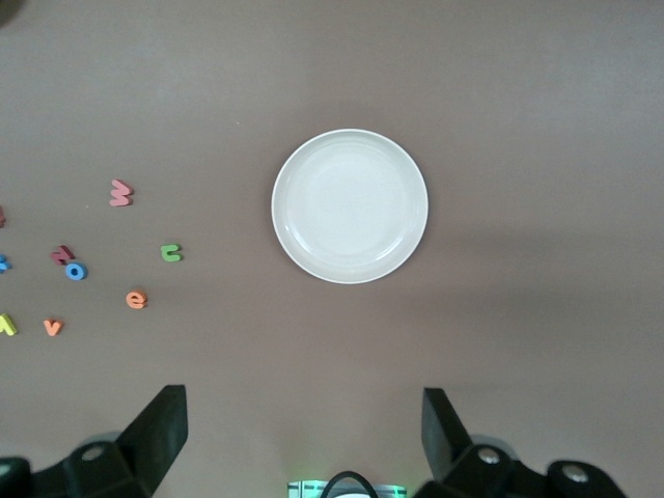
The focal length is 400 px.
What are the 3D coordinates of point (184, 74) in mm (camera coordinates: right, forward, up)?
(-187, 497, 220)

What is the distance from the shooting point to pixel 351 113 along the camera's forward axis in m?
0.50

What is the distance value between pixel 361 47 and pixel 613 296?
47.7cm

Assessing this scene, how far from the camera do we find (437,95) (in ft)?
1.62

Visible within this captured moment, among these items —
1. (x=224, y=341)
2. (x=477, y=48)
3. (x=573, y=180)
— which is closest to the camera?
(x=477, y=48)

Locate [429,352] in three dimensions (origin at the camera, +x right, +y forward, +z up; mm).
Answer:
(138, 588, -149)

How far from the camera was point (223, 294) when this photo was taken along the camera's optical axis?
0.58 m

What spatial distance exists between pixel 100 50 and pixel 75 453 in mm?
538

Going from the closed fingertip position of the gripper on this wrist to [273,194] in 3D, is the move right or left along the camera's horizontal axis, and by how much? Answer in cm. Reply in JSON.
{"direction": "left", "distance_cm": 6.6}

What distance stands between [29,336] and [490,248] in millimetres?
692

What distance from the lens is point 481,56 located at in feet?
1.57

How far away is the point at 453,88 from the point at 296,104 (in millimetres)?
196

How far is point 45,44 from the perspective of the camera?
493 millimetres

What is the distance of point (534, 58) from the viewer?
1.571 feet

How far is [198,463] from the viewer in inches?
26.01

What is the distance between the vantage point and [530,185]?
51.9cm

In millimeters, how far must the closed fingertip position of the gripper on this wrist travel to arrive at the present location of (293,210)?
387

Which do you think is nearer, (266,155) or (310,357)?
(266,155)

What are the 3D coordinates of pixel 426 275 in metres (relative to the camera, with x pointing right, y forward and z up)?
(0.128, 0.556, -0.034)

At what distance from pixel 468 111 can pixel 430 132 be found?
0.05 meters

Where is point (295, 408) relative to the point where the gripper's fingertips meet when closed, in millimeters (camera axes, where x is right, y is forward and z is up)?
(-51, 460, -186)

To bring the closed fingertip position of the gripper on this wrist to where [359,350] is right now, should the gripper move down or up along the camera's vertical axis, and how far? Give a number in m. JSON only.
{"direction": "down", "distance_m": 0.087}

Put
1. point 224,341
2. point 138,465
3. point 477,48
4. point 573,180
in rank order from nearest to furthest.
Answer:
point 138,465, point 477,48, point 573,180, point 224,341

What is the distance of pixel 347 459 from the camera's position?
64.7cm

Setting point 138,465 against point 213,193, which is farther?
point 213,193

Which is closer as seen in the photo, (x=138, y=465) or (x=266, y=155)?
(x=138, y=465)

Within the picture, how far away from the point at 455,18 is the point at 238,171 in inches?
12.79
